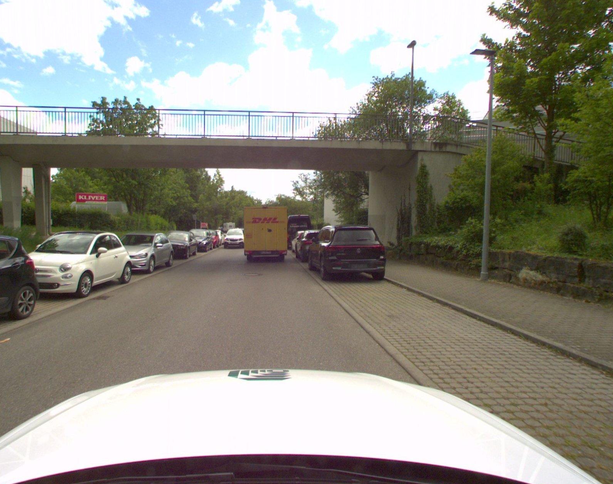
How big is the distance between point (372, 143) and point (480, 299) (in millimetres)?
10871

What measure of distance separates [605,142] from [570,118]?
4.13 feet

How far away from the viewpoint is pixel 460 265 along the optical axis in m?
12.9

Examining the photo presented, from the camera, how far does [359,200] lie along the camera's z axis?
100ft

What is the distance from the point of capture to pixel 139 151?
613 inches

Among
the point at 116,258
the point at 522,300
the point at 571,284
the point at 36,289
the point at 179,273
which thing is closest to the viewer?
the point at 36,289

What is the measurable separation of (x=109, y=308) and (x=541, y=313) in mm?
7754

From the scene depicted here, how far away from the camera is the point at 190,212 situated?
5851cm

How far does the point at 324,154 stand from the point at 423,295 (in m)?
10.5

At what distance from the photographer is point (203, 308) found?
7.17 meters

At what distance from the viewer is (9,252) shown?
6.17 m

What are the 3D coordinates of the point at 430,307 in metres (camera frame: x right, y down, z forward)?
(2.26, 1.20, 7.50)

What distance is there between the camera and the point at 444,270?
44.6ft

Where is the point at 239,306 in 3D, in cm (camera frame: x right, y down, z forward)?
(-140, 128, 743)

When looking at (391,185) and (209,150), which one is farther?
(391,185)

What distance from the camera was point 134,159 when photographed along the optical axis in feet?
52.7

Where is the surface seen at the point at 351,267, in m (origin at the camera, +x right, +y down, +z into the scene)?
(1.19, 0.69, 10.80)

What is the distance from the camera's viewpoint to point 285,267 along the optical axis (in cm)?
1549

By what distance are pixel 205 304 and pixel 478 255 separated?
856 centimetres

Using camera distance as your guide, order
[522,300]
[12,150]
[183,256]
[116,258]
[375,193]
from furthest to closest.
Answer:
[375,193]
[183,256]
[12,150]
[116,258]
[522,300]

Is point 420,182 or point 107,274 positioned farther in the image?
point 420,182

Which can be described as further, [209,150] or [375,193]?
[375,193]

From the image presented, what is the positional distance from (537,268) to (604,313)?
2939mm
